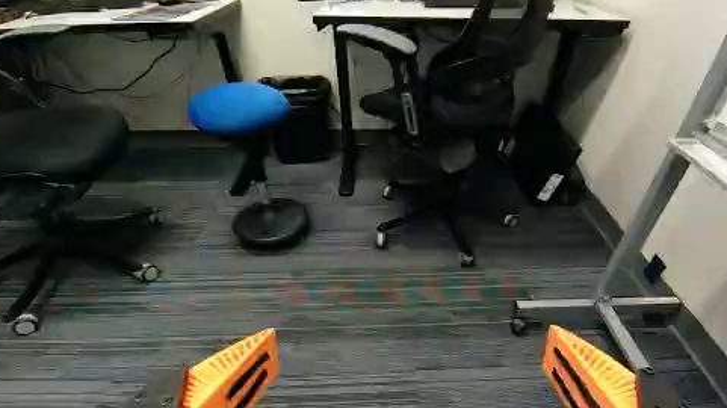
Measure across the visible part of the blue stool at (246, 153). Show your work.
Real size ≈ 60.5 cm
Edges: (234, 84), (263, 249)
Apparent size = sqrt((263 - 234)^2 + (249 - 84)^2) = 168 px
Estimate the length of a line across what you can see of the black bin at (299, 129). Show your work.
Real size ≈ 45.7 cm
Edges: (295, 76), (302, 162)
Apparent size = sqrt((302 - 295)^2 + (162 - 76)^2) = 86 px
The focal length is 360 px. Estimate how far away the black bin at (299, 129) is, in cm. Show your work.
Depth = focal length * real size / apparent size = 360 * 45.7 / 86 = 191.3 cm
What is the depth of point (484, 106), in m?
1.18
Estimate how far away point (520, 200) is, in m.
1.83
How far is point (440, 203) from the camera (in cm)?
169.4
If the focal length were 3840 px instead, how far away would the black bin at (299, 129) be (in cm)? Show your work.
Depth = focal length * real size / apparent size = 3840 * 45.7 / 86 = 2040.6 cm
